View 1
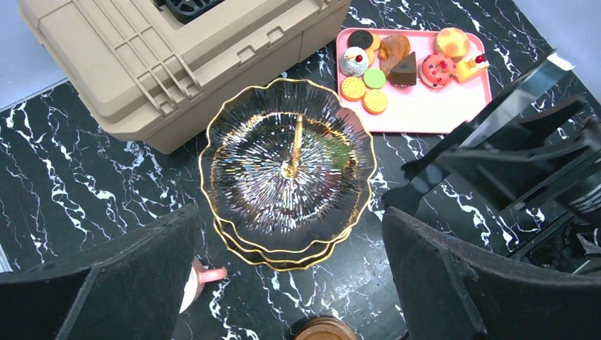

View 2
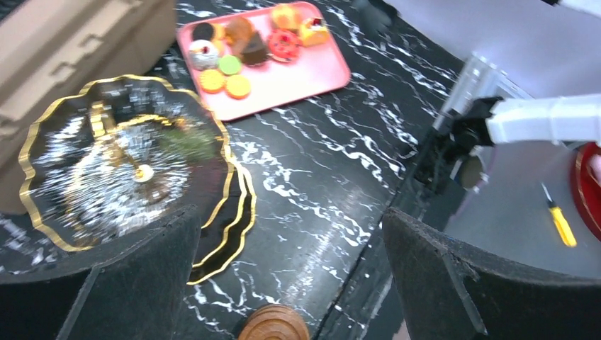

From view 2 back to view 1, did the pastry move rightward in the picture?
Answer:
yes
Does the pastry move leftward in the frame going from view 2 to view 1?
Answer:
no
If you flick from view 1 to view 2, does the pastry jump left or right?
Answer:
left
